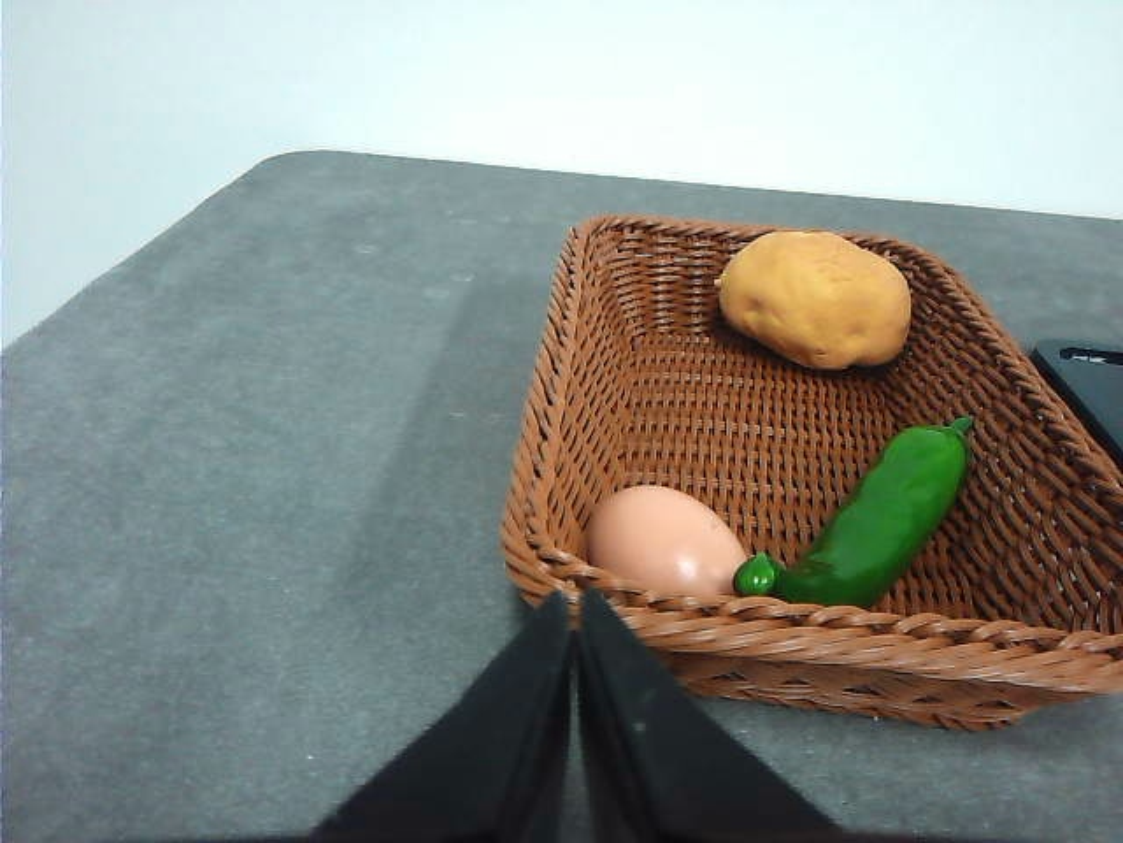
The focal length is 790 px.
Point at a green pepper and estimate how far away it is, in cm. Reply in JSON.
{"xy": [902, 499], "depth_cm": 28.7}
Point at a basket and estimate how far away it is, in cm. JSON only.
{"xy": [1001, 624], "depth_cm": 20.2}
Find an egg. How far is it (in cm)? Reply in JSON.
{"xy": [657, 536], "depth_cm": 25.5}
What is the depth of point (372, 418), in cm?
37.5
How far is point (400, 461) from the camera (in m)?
0.35
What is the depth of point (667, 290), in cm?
44.2
